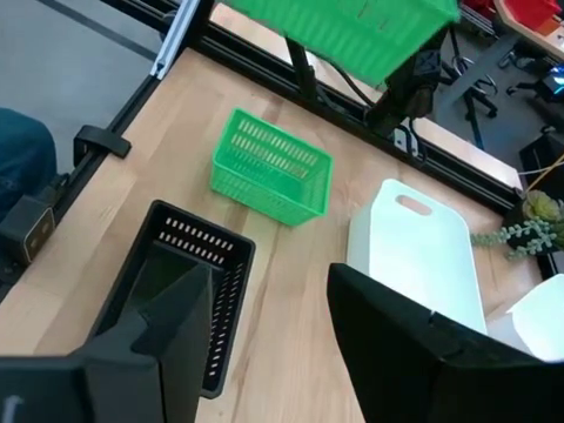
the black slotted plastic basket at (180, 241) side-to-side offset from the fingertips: Left: 2.6 in.
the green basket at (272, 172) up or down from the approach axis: Down.
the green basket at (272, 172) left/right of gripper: Right.
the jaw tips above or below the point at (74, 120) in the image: Below.
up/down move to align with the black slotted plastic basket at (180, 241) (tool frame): Down: 4.4 in.
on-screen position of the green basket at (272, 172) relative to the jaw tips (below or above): Above.
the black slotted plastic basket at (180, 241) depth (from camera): 15.7 in.
